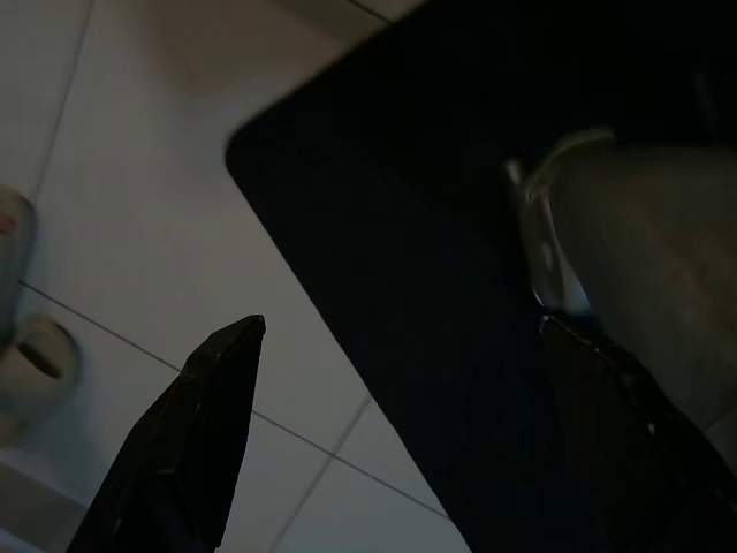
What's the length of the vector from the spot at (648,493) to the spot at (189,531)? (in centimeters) 7.2 cm
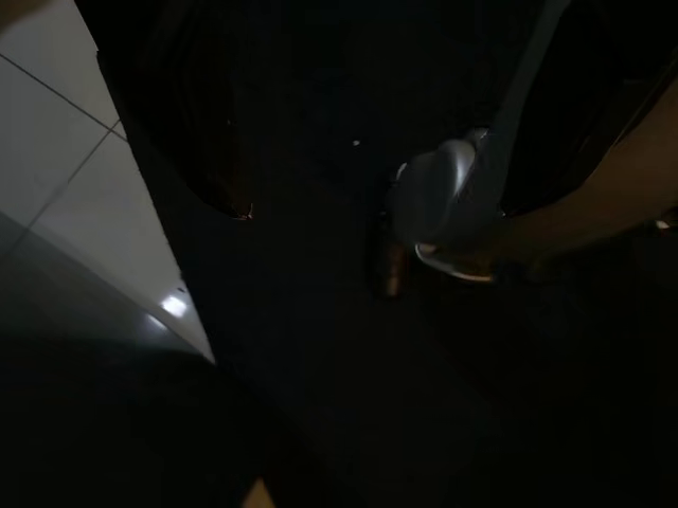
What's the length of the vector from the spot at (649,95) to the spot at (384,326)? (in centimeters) 57.3 cm
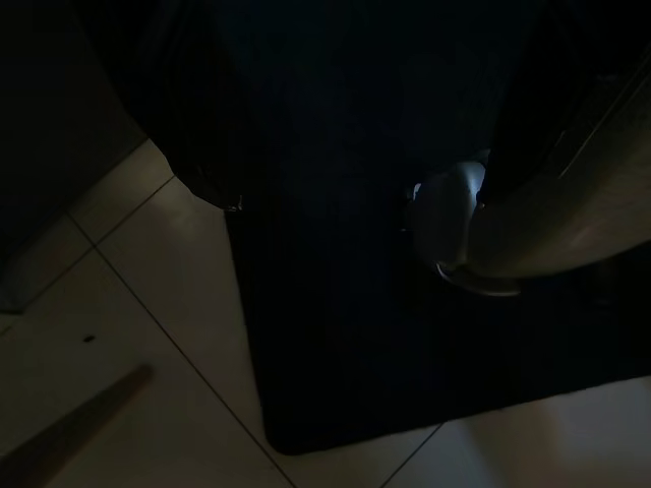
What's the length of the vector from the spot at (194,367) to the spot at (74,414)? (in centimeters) 17.9 cm
